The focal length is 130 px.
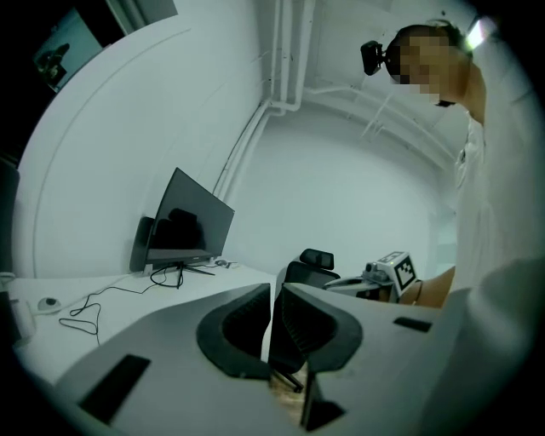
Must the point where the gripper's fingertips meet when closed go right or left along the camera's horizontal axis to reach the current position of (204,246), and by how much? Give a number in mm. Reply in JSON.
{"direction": "left", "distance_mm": 419}

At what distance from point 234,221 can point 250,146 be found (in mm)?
916

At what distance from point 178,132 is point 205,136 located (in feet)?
0.821

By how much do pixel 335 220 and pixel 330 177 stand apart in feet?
1.815

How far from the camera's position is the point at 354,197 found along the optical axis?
1477 mm

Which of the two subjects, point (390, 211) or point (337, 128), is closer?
point (390, 211)

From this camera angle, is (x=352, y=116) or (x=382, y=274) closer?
(x=382, y=274)

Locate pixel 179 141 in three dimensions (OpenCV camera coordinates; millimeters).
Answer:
(-529, -431, 555)

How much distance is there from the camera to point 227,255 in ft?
4.366

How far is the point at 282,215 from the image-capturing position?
4.664 ft

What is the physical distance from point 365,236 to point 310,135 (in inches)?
62.19

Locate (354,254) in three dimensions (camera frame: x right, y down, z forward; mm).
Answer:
(954, 420, 1348)

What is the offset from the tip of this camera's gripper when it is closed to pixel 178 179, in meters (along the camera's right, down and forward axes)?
(-0.370, -0.204, 0.299)

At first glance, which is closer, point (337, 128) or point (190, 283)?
point (190, 283)

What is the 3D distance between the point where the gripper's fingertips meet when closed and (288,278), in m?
1.259

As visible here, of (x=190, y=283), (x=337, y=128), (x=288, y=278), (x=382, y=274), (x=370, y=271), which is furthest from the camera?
(x=337, y=128)

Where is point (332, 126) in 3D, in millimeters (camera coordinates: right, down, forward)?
(949, -1507, 1715)

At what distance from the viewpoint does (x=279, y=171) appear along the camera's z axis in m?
1.521

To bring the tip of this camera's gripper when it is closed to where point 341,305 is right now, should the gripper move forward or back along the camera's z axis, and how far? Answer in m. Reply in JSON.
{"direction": "back", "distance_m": 0.048}

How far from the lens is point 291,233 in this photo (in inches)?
54.57

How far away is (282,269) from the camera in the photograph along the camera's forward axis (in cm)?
131.8

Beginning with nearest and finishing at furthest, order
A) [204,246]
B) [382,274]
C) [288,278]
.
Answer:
[382,274] → [204,246] → [288,278]

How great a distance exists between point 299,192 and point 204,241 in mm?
1136

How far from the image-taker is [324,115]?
176.8 centimetres

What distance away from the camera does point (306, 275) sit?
1.218 metres

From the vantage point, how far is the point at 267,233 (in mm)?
1383

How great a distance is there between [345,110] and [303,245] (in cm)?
219.6
